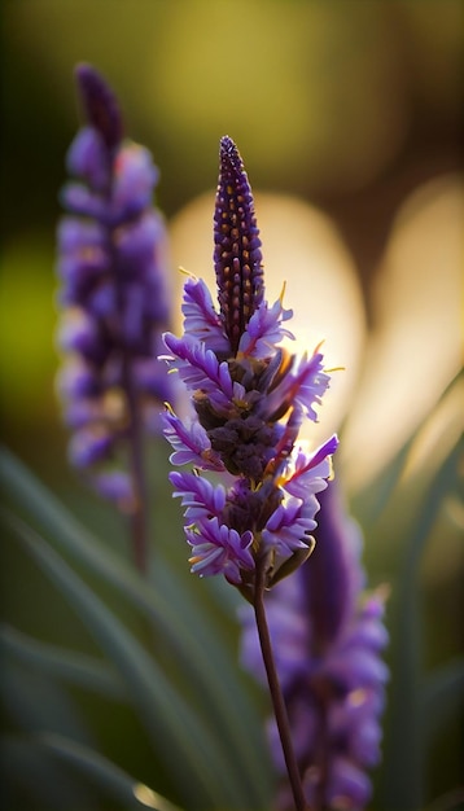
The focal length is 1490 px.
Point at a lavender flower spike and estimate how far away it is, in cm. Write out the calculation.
Position in the image: (112, 298)
Opposite edges: (92, 69), (127, 512)
Apparent size = √((127 − 92)² + (512 − 69)²) = 444 px
Real size ≈ 8.9 cm
Distance from the camera = focal length × real size ÷ apparent size = 1490 × 8.9 ÷ 444 = 29.9 cm
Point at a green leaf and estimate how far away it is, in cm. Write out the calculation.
Position in the image: (105, 775)
Opposite edges: (38, 736), (179, 810)
Apparent size = √((179 − 38)² + (810 − 736)²) = 159 px
Real size ≈ 2.4 cm
Distance from the camera = focal length × real size ÷ apparent size = 1490 × 2.4 ÷ 159 = 22.5 cm
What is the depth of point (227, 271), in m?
0.179
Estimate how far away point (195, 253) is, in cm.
38.0
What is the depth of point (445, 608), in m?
0.334
